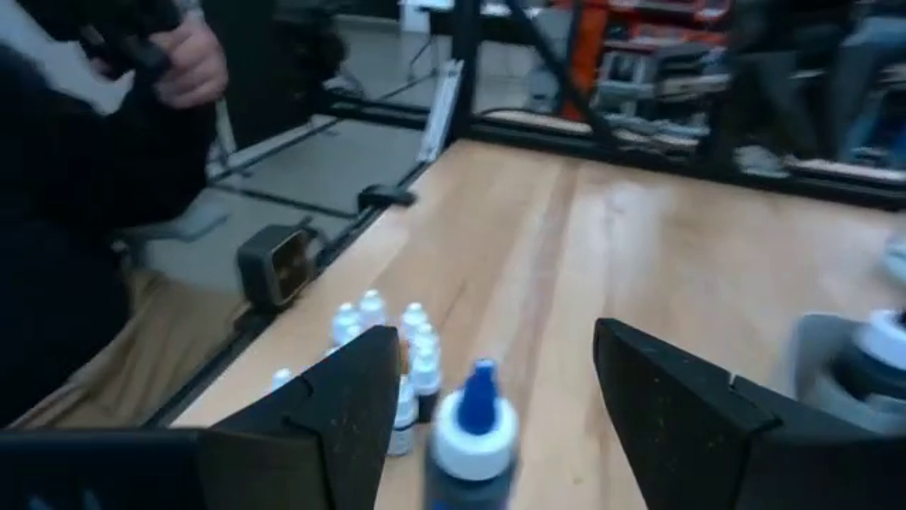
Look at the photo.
image from the wrist: is it up or down to get on the blue bottle at pixel (473, 455)
Answer in a sentence.
=> Aiming the end effector at the blue bottle at pixel (473, 455) requires, in the camera image, a move down.
Does the white cap at pixel (882, 335) appear on the right-hand side relative to the gripper? Return a boolean.
=> true
How far forward along the approach axis does the white cap at pixel (882, 335) sit relative to the gripper's fingertips? Answer in a sentence.
=> The forward distance from the fingertips along the approach axis to the white cap at pixel (882, 335) is 8.4 cm.
how far left or right do the fingers have to go to be in line with the blue bottle at pixel (473, 455)
Answer in a sentence.
=> Seen from the wrist camera, the blue bottle at pixel (473, 455) is offset from the fingertips by 0.5 cm to the left.
